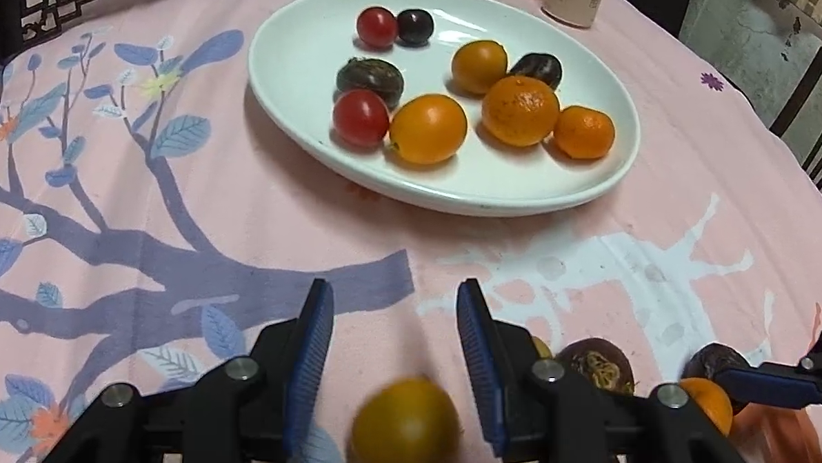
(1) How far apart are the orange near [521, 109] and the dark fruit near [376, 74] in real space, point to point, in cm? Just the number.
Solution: 8
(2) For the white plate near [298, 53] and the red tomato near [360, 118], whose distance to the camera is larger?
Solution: white plate
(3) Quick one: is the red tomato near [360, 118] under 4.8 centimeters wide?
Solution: yes
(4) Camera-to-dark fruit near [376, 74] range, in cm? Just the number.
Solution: 23
